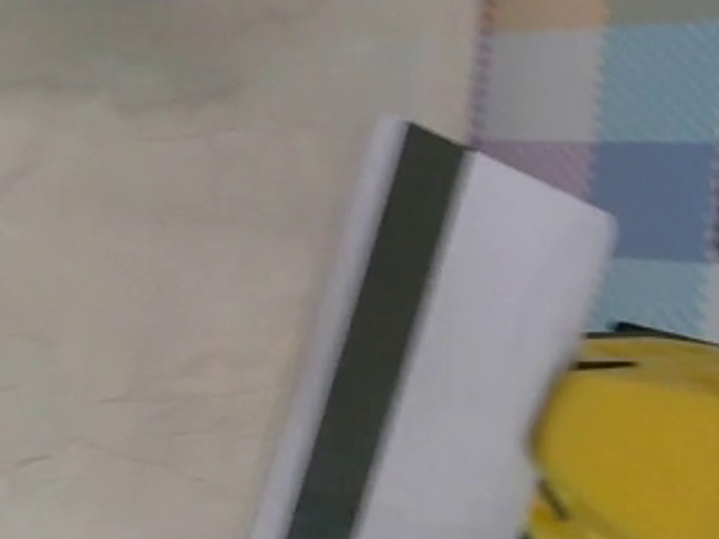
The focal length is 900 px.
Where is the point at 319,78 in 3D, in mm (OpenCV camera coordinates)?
(-21, -95, 452)

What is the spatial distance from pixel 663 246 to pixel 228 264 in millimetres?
411

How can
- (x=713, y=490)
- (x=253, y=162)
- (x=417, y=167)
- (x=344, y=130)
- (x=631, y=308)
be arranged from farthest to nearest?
1. (x=631, y=308)
2. (x=344, y=130)
3. (x=253, y=162)
4. (x=713, y=490)
5. (x=417, y=167)

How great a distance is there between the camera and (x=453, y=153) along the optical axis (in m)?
0.120

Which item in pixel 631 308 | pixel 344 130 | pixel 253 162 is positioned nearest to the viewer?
pixel 253 162

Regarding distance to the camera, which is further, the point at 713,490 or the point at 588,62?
the point at 588,62

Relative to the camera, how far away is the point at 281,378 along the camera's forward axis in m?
0.437

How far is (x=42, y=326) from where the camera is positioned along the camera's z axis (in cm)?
28.3

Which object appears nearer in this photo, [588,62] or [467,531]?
[467,531]

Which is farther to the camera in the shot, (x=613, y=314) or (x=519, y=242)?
(x=613, y=314)

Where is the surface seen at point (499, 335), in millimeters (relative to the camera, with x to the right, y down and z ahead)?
(20, 10, 132)

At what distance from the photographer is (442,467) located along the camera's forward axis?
0.130m

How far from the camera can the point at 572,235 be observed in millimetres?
138

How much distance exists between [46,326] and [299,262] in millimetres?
178

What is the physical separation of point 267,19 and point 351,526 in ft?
1.041

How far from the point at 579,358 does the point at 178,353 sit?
23.0 cm

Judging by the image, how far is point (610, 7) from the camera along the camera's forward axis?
28.14 inches

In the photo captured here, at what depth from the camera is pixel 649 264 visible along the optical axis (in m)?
0.691

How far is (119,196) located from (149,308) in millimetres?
46

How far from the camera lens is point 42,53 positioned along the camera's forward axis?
0.902 feet

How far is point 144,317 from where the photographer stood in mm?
333

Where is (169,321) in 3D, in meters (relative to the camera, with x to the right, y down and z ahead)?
(-0.076, 0.021, 0.349)
